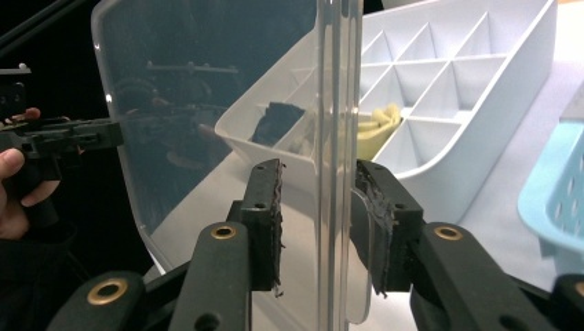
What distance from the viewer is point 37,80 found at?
0.87m

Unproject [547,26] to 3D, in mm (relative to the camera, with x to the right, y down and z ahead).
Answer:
(194, -105, 226)

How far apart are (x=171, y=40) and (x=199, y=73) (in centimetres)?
3.8

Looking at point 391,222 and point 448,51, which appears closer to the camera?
point 391,222

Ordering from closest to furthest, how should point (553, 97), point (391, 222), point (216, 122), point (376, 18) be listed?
point (391, 222) → point (216, 122) → point (553, 97) → point (376, 18)

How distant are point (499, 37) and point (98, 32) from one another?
0.40m

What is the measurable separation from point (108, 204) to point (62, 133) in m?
1.05

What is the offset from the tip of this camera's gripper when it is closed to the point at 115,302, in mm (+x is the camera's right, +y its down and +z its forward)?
(-40, 18, -60)

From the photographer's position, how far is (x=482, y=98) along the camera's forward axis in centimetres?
18.4

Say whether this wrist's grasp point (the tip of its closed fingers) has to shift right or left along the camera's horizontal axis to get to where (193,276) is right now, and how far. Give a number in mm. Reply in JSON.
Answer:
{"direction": "left", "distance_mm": 27}

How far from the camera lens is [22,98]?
1.053 ft

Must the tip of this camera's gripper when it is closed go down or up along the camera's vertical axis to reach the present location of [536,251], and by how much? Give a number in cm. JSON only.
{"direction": "down", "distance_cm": 4.6}

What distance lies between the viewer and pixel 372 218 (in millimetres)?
84

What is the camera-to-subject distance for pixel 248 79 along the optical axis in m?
0.18

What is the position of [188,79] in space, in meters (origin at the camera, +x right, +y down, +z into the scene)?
(-0.074, -0.061, 0.213)

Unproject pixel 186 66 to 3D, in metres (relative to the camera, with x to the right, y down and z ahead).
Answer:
(-0.074, -0.070, 0.212)

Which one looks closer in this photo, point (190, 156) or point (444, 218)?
point (444, 218)

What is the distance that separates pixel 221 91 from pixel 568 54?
0.32 m

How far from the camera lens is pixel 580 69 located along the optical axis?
25.7cm

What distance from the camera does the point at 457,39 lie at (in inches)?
12.80

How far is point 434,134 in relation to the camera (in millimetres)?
234

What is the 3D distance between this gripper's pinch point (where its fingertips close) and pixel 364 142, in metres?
0.14

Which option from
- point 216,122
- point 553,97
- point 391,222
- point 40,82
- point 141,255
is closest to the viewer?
point 391,222

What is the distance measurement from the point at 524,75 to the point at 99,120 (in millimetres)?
379

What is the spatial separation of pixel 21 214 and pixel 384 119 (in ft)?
1.23

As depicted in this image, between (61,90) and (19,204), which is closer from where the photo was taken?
(19,204)

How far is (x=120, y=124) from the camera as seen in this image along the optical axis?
0.992 feet
